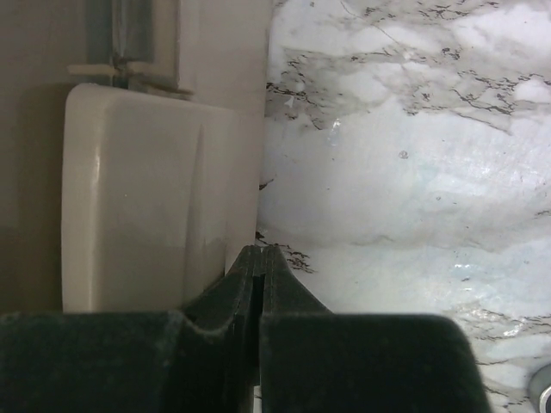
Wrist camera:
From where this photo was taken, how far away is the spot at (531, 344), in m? 0.169 m.
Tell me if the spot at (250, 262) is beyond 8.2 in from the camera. No.
